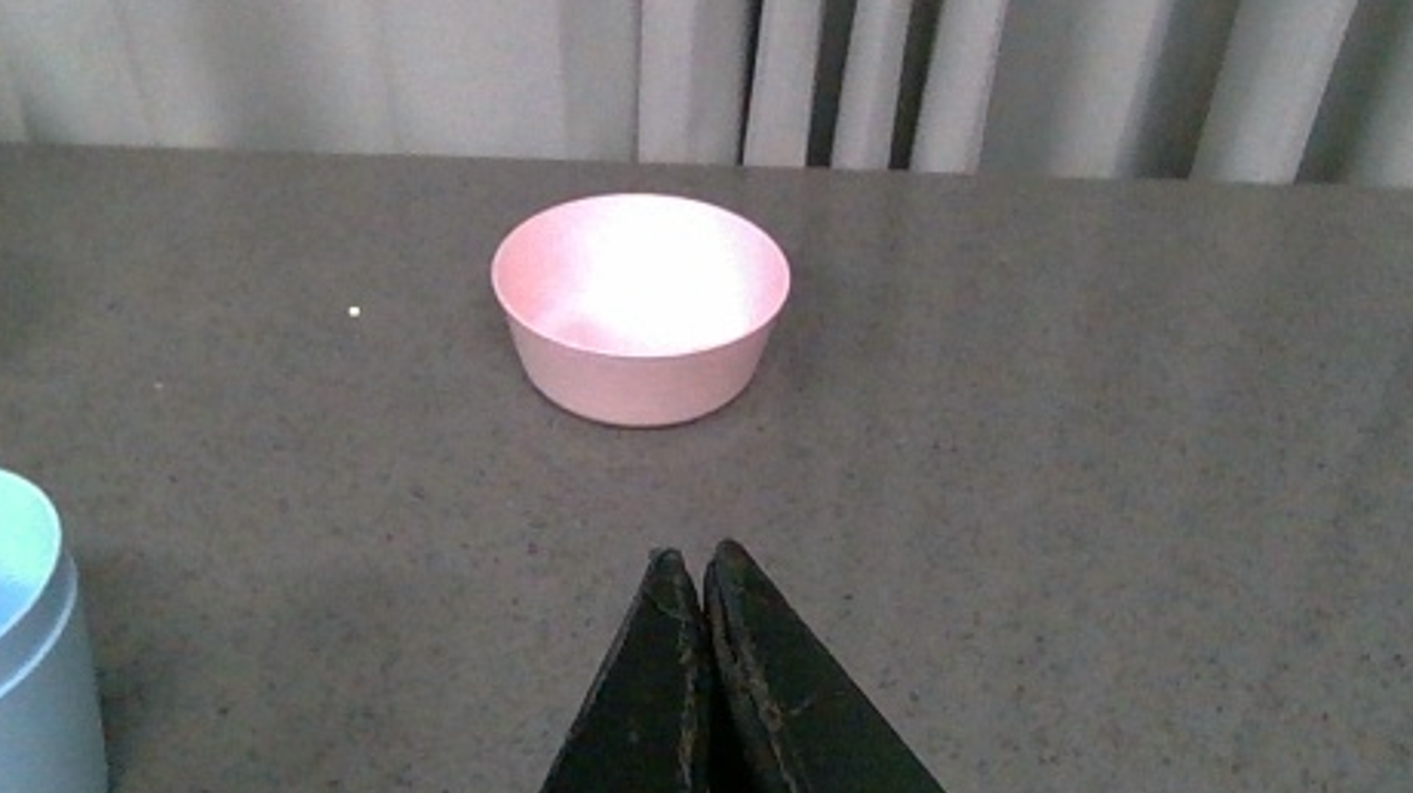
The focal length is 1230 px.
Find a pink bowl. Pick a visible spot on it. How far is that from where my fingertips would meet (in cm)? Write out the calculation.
Where the fingertips would meet: at (692, 578), depth: about 10.0 cm
Pink bowl: at (640, 302), depth: about 54.2 cm
Forward = object depth - fingertip depth = 54.2 - 10.0 = 44.2 cm
Right of the fingertips: about 1.1 cm
Down from the fingertips: about -2.3 cm
Distance = sqrt(forward^2 + right^2 + down^2) = sqrt(44.2^2 + 1.1^2 + (-2.3)^2) = 44.3 cm
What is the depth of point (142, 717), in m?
0.365
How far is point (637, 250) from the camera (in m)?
0.544
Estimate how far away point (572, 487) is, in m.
0.449
